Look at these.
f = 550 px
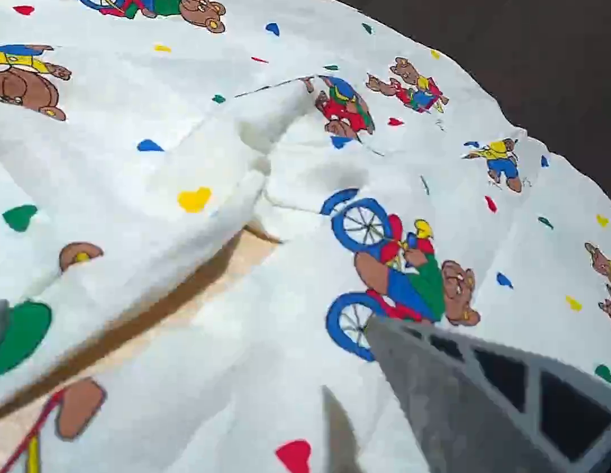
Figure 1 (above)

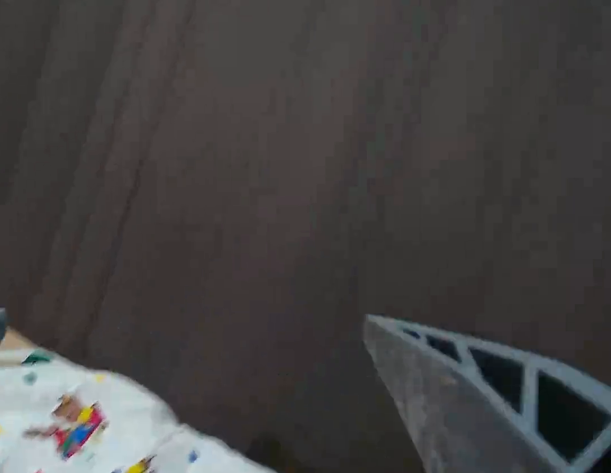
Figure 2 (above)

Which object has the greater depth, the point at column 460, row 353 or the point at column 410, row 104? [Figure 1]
point at column 410, row 104
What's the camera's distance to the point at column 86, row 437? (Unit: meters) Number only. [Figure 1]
0.098
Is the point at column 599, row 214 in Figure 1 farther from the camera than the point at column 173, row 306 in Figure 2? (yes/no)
no
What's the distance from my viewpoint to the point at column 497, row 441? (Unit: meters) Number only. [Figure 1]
0.083
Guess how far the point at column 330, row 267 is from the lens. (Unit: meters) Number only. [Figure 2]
1.052
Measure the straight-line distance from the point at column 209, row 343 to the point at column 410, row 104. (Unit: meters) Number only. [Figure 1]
0.233
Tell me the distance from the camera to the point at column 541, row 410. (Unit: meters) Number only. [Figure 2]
0.086
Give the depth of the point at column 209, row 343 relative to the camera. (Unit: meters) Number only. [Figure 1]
0.130
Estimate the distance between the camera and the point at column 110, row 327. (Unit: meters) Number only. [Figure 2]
1.175
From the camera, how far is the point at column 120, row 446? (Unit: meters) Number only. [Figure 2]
0.391
